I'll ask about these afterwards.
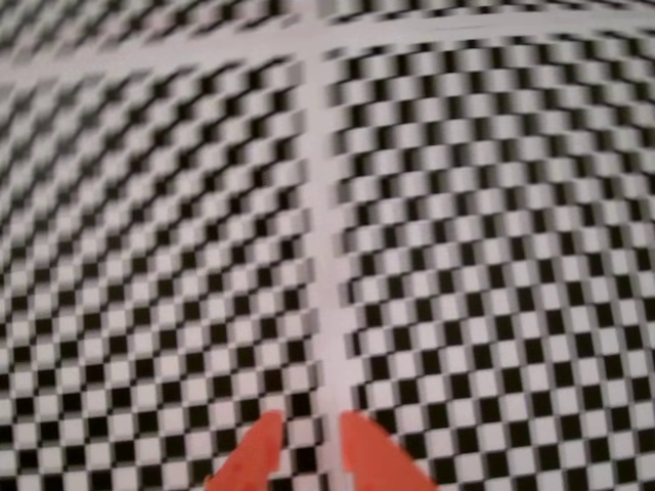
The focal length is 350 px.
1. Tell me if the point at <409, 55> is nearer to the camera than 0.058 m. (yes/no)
No
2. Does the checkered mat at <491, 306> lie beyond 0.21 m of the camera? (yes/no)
No
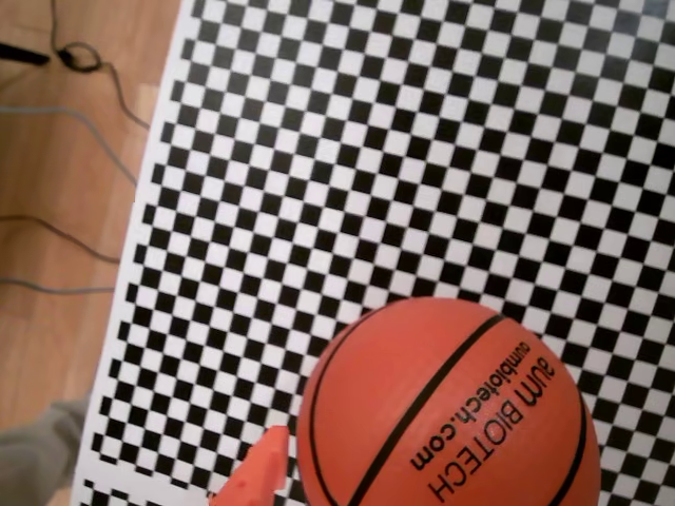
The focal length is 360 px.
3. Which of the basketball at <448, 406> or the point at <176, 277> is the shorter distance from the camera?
The basketball at <448, 406>
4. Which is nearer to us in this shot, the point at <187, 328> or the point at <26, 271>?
The point at <187, 328>
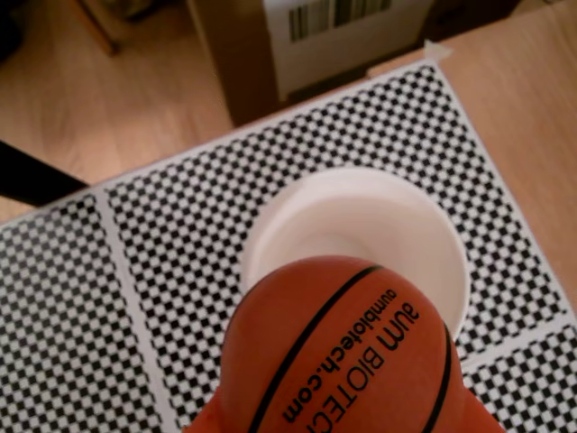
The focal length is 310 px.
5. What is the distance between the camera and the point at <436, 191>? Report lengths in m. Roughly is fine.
Approx. 0.23 m
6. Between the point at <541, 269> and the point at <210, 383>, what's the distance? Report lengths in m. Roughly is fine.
Approx. 0.24 m
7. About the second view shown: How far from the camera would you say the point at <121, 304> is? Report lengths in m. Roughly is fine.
Approx. 0.12 m
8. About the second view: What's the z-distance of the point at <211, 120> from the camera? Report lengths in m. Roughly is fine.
Approx. 0.12 m
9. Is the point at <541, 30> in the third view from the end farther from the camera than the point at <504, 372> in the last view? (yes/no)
No
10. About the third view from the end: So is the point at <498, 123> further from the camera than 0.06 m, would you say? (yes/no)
Yes
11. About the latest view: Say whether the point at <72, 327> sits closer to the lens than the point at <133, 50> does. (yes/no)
Yes
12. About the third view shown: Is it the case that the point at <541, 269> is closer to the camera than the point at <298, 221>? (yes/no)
No
